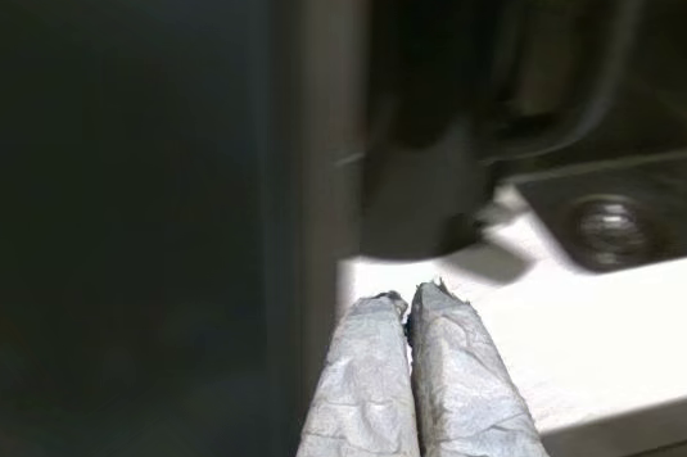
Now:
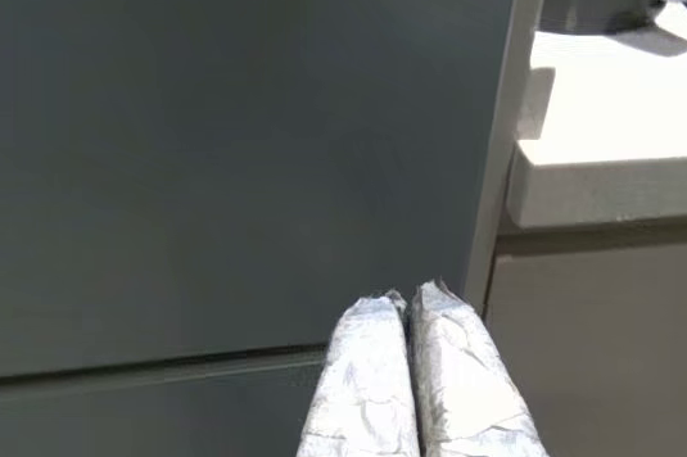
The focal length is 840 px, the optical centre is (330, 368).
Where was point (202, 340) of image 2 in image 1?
out of view
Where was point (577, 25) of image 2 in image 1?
[402, 245]
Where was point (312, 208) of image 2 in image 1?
out of view
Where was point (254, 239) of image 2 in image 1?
out of view
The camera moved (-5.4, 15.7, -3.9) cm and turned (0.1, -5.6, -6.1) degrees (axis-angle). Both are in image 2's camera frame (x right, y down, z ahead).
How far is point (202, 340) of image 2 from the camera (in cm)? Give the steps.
Match in image 1: out of view, so can't triangulate
Depth by eye ~ 38.2 cm
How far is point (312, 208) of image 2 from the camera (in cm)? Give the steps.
Match in image 1: out of view, so can't triangulate
Depth by eye ~ 33.9 cm
